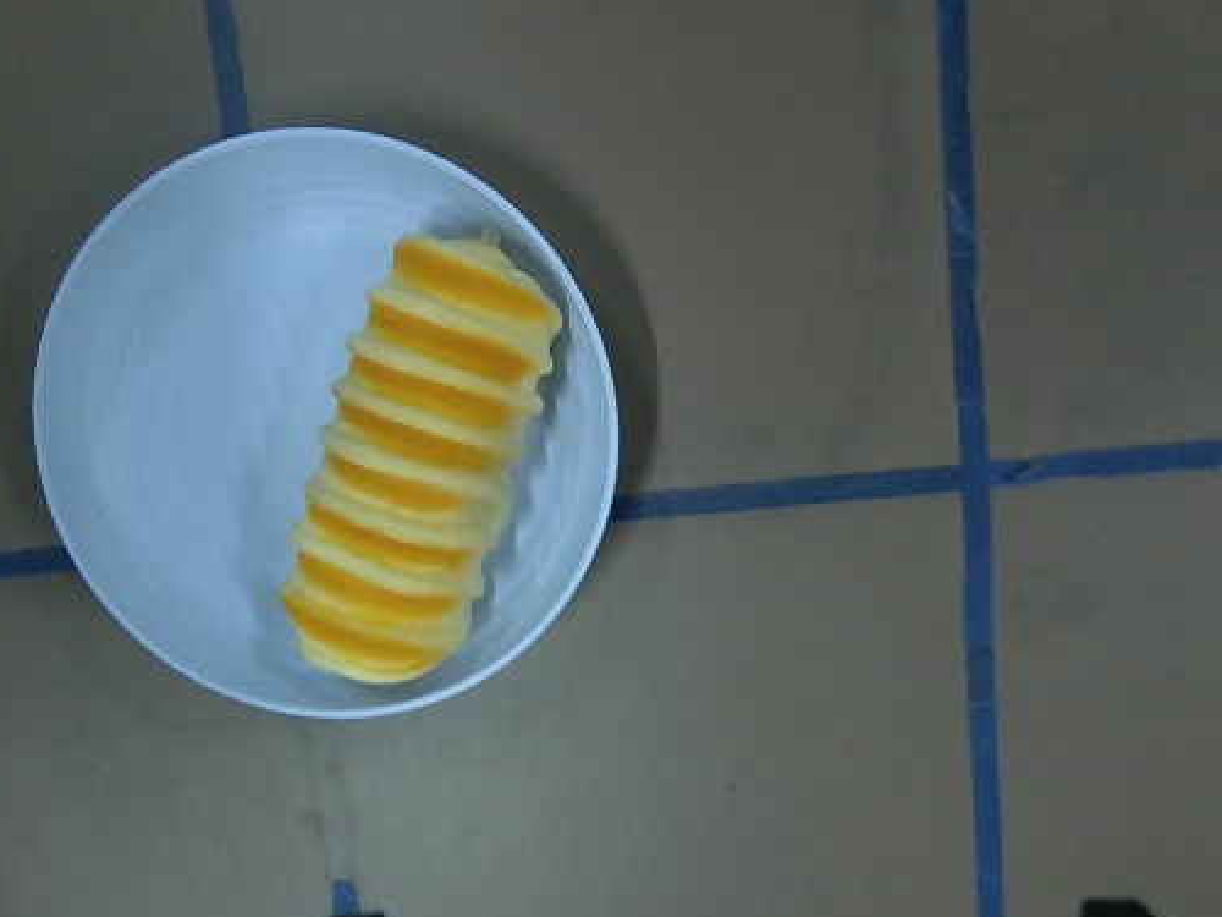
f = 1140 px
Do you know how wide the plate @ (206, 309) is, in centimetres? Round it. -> 20 centimeters
